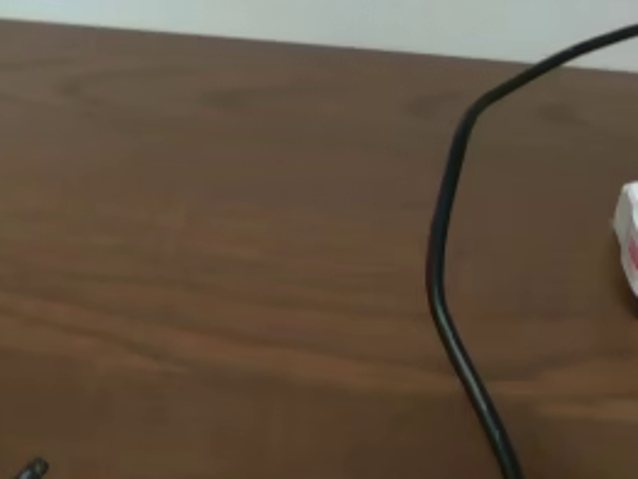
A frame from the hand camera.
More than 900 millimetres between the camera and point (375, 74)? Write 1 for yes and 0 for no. 0
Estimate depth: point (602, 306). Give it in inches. Estimated at 14.6 inches.
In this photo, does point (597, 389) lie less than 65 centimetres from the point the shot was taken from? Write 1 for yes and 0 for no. 1
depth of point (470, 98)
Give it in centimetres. The depth is 54.0 centimetres.
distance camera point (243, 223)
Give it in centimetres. Approximately 41.8 centimetres.
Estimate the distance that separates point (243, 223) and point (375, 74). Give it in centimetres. The distance is about 20.2 centimetres.
